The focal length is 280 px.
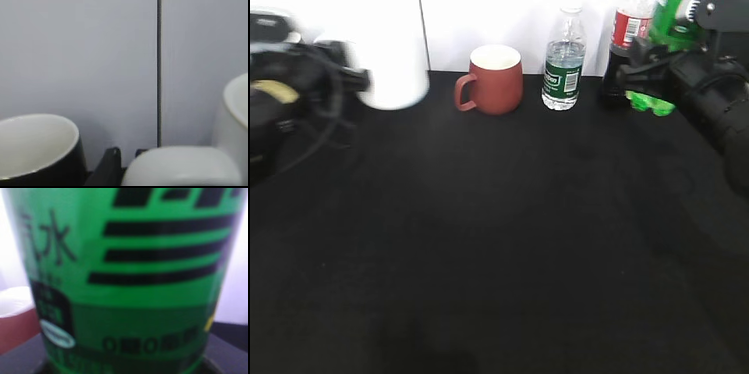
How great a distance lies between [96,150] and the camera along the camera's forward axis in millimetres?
320

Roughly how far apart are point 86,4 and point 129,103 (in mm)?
112

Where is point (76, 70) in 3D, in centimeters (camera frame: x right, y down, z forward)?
(-4.9, -2.4, 29.0)

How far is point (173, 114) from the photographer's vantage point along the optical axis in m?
0.311

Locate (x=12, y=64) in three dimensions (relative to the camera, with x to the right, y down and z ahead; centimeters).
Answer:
(-11.4, -3.0, 28.4)

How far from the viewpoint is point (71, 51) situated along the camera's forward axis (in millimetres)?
284

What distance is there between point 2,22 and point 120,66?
123 mm

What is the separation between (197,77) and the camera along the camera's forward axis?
0.982 ft

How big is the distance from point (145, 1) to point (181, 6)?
0.036 metres

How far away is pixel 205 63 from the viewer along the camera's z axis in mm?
295

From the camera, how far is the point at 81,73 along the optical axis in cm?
29.2

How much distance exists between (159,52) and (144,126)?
0.084 meters

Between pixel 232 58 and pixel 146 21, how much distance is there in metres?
0.098

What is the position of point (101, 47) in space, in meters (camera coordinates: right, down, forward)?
(-0.023, -0.046, 0.285)

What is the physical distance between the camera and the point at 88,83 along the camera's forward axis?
11.64 inches

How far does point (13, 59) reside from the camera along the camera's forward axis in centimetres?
28.3

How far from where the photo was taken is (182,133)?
31.7cm

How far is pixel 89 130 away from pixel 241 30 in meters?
0.192
